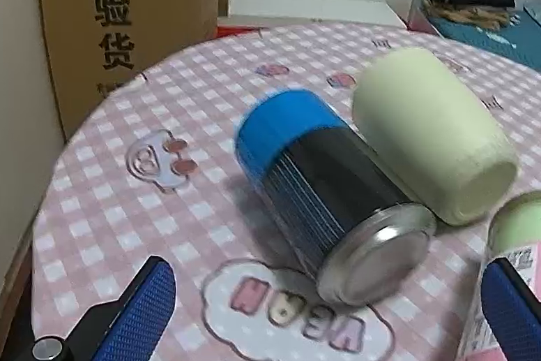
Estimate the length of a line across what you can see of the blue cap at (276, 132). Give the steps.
Actual size ≈ 5.7 cm
Edges: (237, 158), (323, 101)
Size in the image = sqrt((323 - 237)^2 + (158 - 101)^2) = 103 px
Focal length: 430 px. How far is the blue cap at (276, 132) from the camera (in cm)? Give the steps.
Depth = focal length * actual size / size in the image = 430 * 5.7 / 103 = 23.8 cm
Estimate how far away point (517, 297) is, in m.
0.091
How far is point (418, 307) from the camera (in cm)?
21.2
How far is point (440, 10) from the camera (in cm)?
153.0
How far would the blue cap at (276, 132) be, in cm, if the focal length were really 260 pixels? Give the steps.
Depth = focal length * actual size / size in the image = 260 * 5.7 / 103 = 14.4 cm
